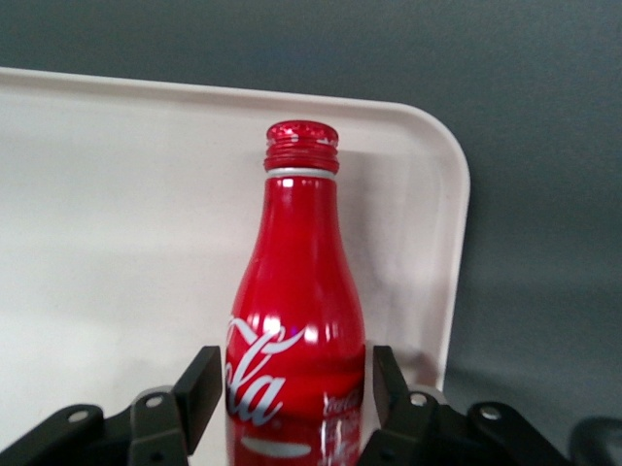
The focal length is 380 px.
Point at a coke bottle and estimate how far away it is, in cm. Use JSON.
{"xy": [296, 290], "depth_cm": 12.7}
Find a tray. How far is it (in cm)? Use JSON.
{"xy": [117, 194], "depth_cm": 18.8}
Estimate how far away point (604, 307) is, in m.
0.162
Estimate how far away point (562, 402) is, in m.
0.162
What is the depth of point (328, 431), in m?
0.121
